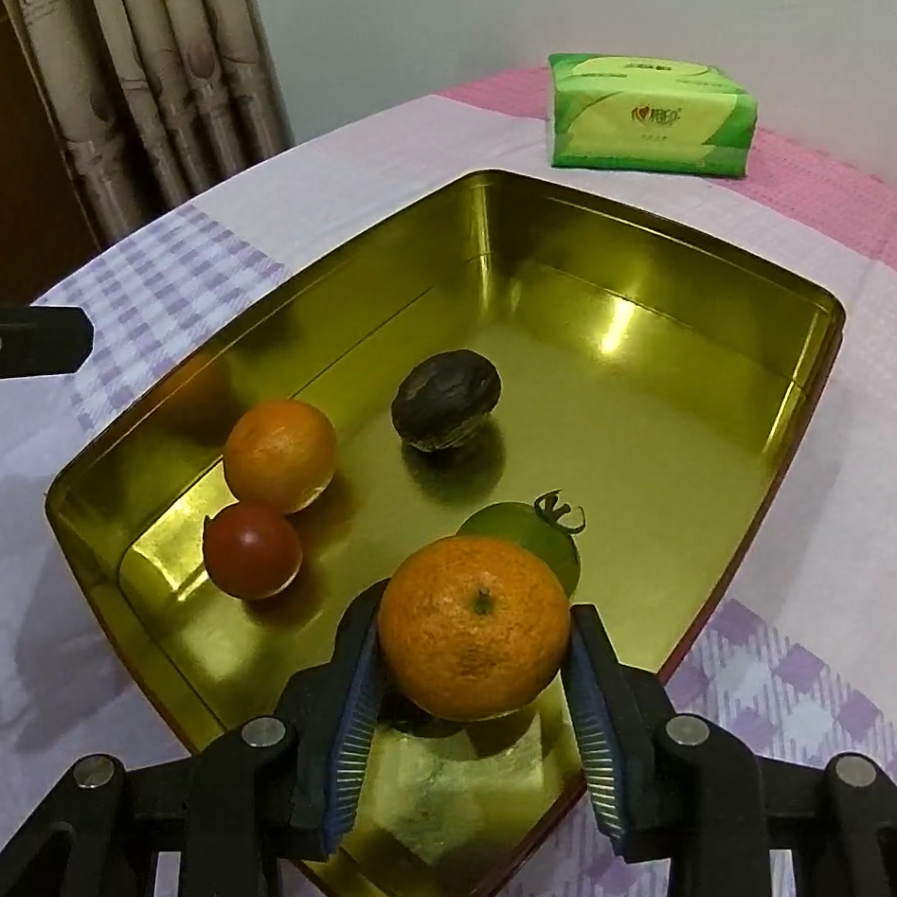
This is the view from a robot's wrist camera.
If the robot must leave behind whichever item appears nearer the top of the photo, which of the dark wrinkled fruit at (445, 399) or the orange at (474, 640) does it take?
the orange
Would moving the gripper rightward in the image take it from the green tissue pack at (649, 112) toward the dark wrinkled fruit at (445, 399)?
no
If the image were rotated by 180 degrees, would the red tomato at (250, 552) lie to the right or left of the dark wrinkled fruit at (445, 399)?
right
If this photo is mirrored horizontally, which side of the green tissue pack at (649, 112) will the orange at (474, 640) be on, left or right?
right
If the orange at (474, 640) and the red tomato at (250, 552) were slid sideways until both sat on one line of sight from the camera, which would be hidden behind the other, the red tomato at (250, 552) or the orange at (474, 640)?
the red tomato
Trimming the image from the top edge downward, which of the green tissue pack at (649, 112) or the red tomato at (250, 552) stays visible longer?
the red tomato
